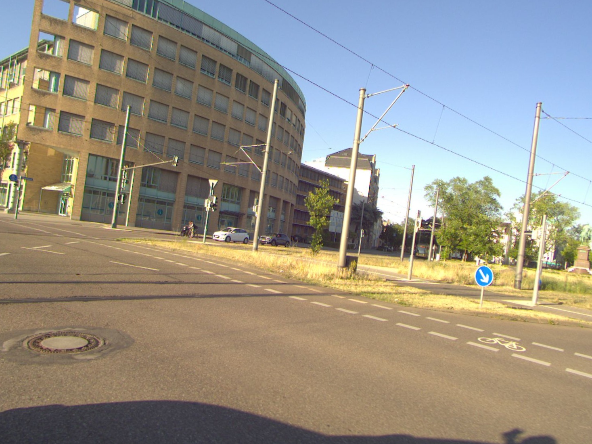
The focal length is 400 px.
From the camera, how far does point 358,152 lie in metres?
15.8

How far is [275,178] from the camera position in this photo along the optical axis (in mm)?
62952

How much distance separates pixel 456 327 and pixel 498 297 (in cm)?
1059

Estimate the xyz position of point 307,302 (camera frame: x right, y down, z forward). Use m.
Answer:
(0.26, 1.80, 9.30)

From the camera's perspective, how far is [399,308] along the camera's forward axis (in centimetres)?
1034

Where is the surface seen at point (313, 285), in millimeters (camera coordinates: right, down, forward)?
(557, 1965, 12852)

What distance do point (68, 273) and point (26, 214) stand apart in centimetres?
4027

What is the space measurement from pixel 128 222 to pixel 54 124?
11.7 metres

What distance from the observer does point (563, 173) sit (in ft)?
78.9

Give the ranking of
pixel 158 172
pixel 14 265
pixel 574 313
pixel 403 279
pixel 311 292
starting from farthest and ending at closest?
pixel 158 172 → pixel 403 279 → pixel 574 313 → pixel 311 292 → pixel 14 265

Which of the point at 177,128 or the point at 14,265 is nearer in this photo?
the point at 14,265

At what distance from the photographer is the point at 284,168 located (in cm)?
6546

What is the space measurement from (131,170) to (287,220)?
1281 inches

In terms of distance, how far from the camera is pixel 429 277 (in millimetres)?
22452

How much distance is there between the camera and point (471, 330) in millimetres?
8568

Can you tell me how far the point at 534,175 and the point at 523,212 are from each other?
2.26 meters

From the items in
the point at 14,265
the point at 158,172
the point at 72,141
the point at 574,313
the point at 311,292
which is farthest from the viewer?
the point at 158,172

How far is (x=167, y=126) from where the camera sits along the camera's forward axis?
148 ft

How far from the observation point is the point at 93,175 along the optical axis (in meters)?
44.2

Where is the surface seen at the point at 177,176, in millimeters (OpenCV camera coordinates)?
(-14216, -5142, 47127)

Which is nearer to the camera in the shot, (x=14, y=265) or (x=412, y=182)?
(x=14, y=265)

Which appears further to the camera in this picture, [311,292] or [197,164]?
[197,164]

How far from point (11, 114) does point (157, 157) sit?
23.9m
